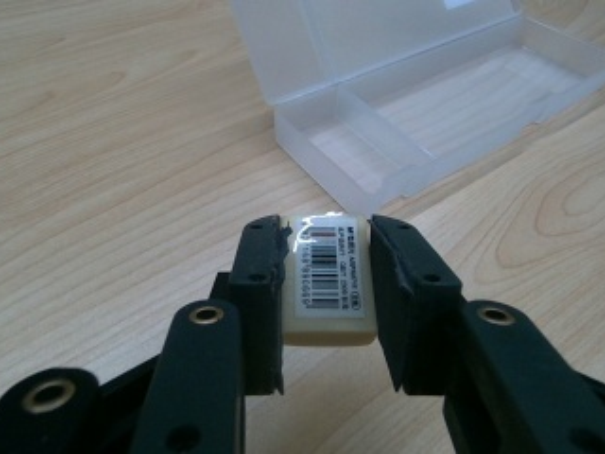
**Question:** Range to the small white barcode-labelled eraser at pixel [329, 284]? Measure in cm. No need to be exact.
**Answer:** It's 9 cm away.

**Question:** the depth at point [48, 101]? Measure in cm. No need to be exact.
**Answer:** 23 cm or so.

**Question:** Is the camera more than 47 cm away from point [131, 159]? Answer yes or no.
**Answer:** no

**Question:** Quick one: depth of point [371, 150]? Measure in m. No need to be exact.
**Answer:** Close to 0.22 m.

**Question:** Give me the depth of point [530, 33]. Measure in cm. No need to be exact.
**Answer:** 30 cm.

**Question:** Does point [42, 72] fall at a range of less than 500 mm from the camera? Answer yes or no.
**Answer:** yes

